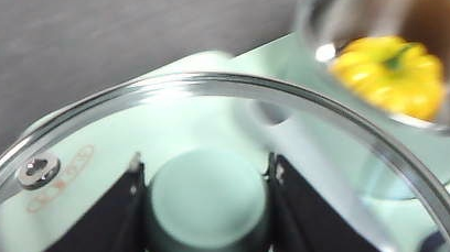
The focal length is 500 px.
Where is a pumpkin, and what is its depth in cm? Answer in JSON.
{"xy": [389, 76], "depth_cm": 35.5}
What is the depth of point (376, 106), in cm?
28.9
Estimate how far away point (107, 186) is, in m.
0.163
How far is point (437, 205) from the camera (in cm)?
15.6
